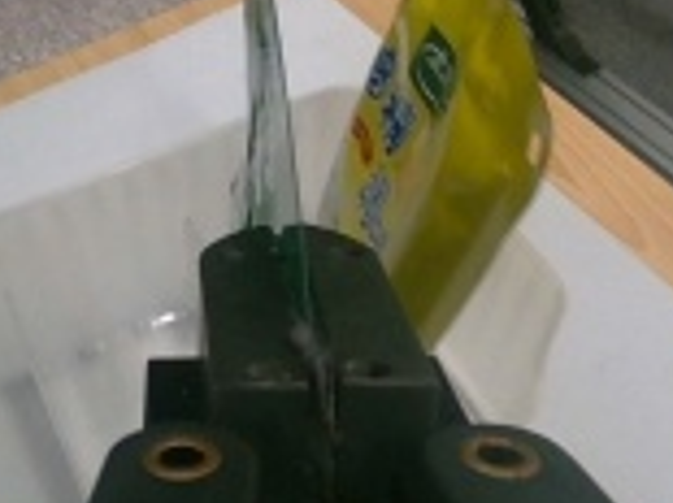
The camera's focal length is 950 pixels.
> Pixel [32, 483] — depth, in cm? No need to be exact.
37 centimetres from the camera.
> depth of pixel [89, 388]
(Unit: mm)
The camera is 393 millimetres from pixel [89, 388].
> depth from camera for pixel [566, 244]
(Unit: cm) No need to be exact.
I'd estimate 45 centimetres.
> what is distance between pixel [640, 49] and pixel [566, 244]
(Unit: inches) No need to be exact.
~47 inches
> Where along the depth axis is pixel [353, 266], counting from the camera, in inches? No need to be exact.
About 4 inches.
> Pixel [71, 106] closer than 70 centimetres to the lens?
yep
